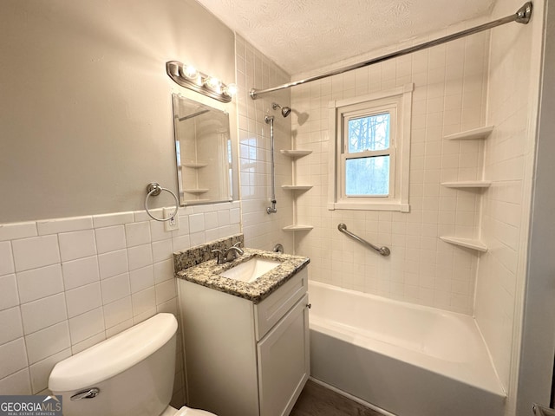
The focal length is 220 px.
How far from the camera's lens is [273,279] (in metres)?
1.05

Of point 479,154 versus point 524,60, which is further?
point 479,154

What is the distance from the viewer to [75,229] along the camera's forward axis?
0.82m

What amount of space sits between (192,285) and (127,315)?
296 millimetres

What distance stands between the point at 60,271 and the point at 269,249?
1393 mm

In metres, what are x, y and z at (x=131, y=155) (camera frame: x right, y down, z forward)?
(-0.67, -0.24, 0.99)

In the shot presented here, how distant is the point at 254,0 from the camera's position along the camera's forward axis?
1262mm

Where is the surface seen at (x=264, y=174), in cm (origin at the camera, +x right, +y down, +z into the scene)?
(-12, -29, 187)

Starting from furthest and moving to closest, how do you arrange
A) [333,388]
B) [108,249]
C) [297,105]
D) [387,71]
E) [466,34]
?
[297,105]
[387,71]
[333,388]
[466,34]
[108,249]

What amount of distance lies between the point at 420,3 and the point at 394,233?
1.57m

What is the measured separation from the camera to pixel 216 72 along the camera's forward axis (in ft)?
4.62

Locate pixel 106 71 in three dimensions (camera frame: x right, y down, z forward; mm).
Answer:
(-716, -571, 903)

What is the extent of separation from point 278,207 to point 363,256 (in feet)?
3.01

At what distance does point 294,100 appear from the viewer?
7.20ft

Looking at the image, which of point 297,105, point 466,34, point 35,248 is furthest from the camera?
point 297,105

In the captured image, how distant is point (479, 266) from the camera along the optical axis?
1.58 meters

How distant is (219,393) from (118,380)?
0.55 metres

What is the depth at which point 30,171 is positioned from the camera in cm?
73

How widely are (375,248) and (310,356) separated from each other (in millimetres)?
1022

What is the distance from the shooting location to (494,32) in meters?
1.38

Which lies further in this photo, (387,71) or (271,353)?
(387,71)

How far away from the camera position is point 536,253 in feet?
2.99

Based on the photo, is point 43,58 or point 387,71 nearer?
point 43,58
